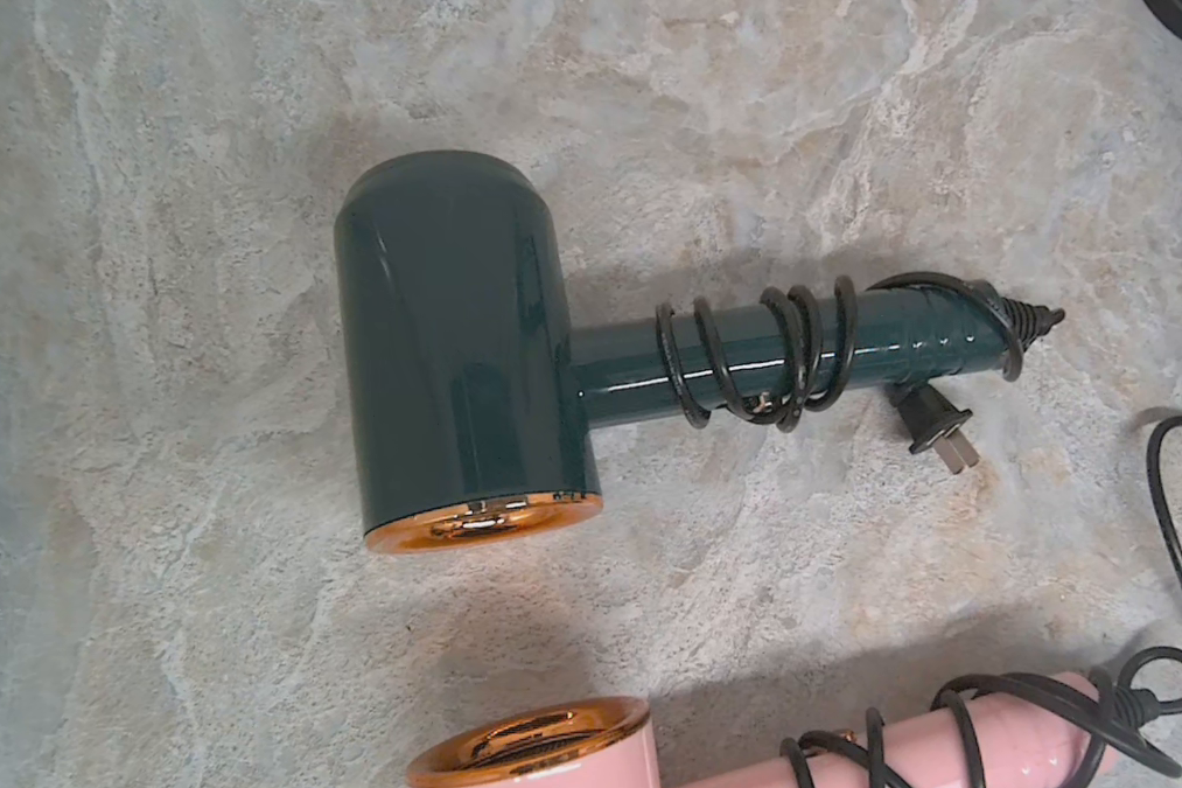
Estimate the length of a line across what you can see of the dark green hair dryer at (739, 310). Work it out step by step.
Real span: about 21.4 cm
Opposite edges: (347, 360), (978, 281)
Span in pixels = sqrt((978 - 347)^2 + (360 - 281)^2) = 636 px
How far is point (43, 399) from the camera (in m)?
0.269
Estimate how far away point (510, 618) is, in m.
0.279
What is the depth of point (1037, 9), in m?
0.363
